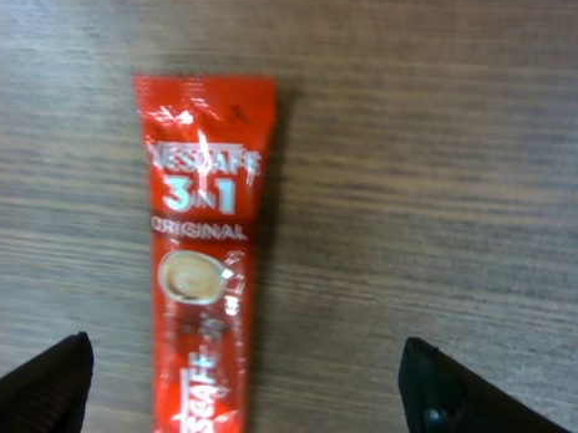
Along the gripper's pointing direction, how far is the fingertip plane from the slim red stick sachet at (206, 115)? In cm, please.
2.7

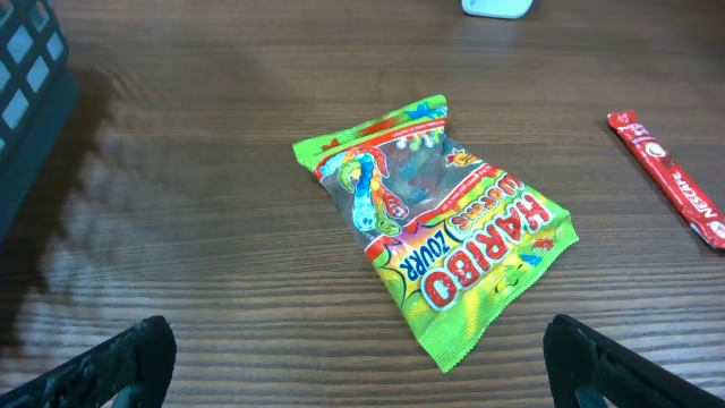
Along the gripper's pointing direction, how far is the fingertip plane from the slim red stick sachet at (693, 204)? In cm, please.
20.4

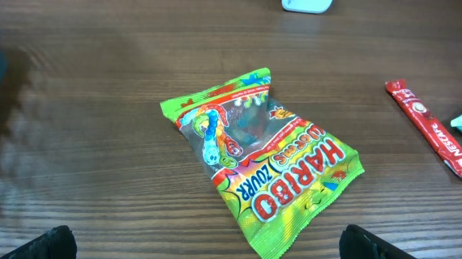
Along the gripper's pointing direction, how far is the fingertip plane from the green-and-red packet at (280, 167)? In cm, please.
13.8

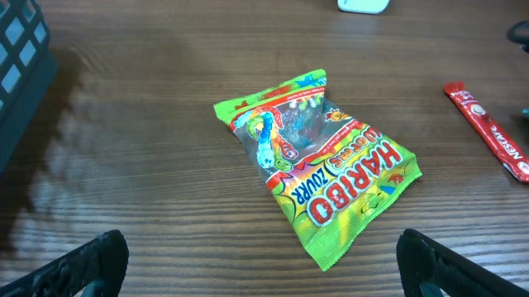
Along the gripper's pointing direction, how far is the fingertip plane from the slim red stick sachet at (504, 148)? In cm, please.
20.5

